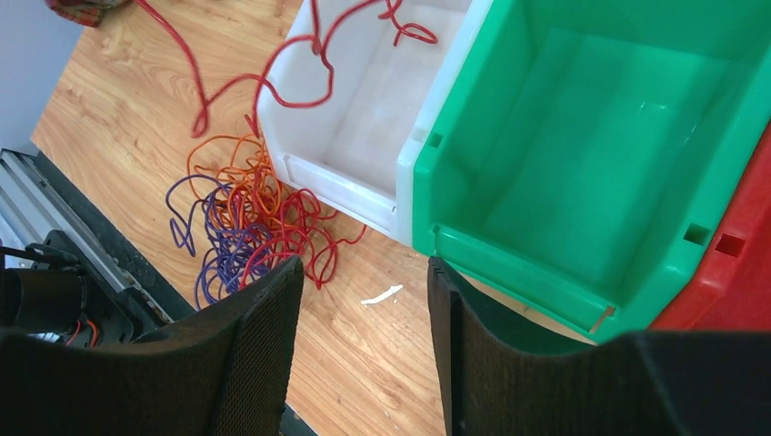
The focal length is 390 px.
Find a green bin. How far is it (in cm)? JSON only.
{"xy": [603, 118], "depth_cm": 23.3}
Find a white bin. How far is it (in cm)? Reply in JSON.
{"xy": [344, 144], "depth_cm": 30.8}
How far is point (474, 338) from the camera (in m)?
0.08
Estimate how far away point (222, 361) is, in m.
0.07
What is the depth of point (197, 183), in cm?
37.4
